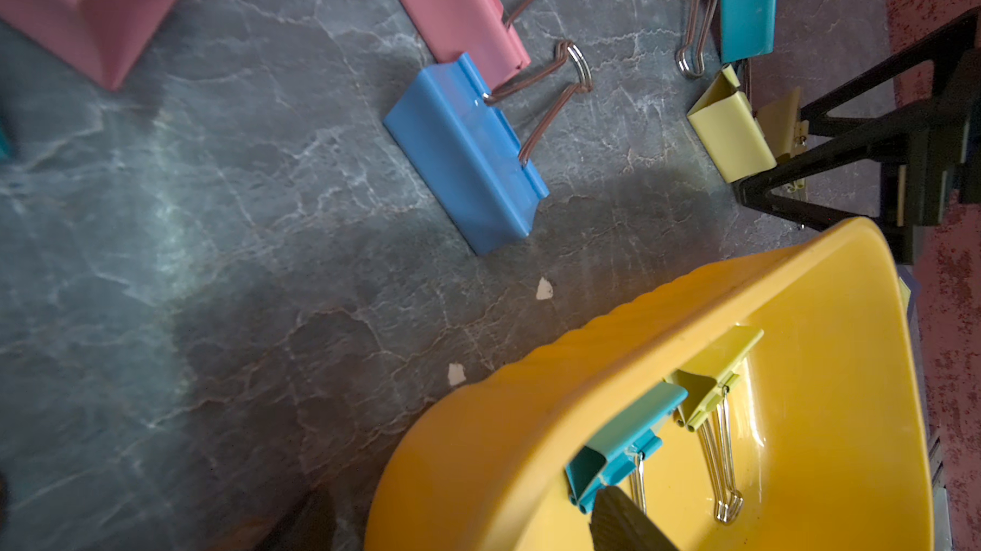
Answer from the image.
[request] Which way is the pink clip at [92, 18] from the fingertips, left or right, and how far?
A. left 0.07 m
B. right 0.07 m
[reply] A. left 0.07 m
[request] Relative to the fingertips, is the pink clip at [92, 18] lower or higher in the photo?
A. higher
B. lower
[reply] A. higher
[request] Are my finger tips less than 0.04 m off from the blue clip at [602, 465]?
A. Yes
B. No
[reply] B. No
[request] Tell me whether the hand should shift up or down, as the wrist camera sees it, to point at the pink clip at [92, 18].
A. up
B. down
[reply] A. up
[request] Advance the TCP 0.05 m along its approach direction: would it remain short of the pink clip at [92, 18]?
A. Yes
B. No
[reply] B. No
